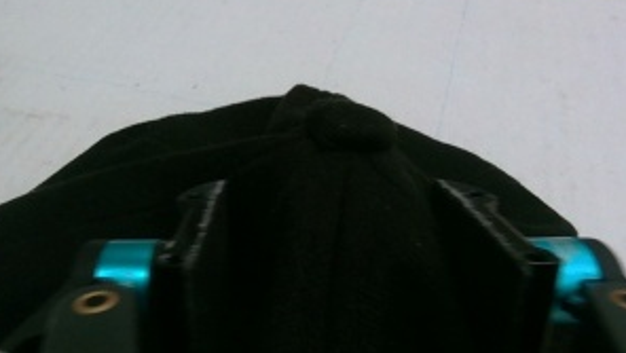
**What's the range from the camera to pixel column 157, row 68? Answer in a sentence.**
Pixel column 157, row 68 has a depth from the camera of 296 mm.

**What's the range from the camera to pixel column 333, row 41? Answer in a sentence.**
Pixel column 333, row 41 has a depth from the camera of 308 mm.

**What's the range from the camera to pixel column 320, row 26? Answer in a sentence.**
Pixel column 320, row 26 has a depth from the camera of 320 mm.

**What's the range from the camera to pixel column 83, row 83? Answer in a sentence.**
Pixel column 83, row 83 has a depth from the camera of 289 mm.

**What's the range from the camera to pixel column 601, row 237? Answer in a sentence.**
Pixel column 601, row 237 has a depth from the camera of 206 mm.

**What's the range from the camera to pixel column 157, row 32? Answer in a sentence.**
Pixel column 157, row 32 has a depth from the camera of 325 mm.

